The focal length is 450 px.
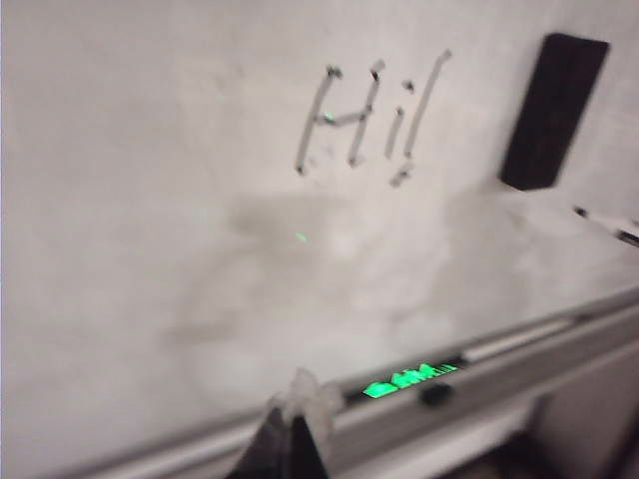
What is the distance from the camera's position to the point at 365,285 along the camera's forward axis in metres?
0.39

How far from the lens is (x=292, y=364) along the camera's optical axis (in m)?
0.39

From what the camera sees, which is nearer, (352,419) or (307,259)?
(307,259)

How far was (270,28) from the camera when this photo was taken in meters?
0.24

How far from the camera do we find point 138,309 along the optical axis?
285mm

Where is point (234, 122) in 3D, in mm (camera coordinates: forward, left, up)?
(256, 53, 67)

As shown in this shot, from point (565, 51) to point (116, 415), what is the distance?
1.387 feet

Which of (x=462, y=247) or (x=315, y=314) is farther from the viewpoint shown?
(x=462, y=247)

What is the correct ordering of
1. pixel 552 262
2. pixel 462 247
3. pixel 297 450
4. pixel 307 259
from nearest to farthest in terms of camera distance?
pixel 297 450 < pixel 307 259 < pixel 462 247 < pixel 552 262

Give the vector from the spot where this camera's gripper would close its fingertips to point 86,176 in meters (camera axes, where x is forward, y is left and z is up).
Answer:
(0.136, 0.113, 0.071)

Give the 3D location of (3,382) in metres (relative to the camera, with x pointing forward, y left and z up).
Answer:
(0.262, 0.188, -0.082)

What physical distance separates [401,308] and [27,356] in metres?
0.30

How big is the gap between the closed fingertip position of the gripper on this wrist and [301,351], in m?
0.30

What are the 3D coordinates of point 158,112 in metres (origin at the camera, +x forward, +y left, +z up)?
(0.233, 0.087, 0.066)

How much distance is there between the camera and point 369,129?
0.31 metres

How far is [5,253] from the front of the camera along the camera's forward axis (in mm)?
229

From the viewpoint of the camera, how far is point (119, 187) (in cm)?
24.2

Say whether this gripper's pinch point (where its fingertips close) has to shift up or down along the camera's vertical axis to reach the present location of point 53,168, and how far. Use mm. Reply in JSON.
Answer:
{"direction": "up", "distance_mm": 73}

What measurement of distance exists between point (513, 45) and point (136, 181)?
0.28m

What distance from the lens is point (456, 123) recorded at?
349mm

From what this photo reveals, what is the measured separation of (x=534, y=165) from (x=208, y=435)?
0.35 m

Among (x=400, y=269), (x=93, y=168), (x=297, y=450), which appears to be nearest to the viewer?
(x=297, y=450)

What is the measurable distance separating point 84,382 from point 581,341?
619mm

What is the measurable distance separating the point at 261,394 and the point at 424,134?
0.825 feet

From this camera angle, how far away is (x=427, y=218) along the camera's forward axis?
386 mm

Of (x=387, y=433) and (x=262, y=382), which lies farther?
(x=387, y=433)

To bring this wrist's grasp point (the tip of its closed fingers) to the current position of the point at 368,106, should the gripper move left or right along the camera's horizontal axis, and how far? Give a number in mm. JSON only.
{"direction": "right", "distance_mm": 36}
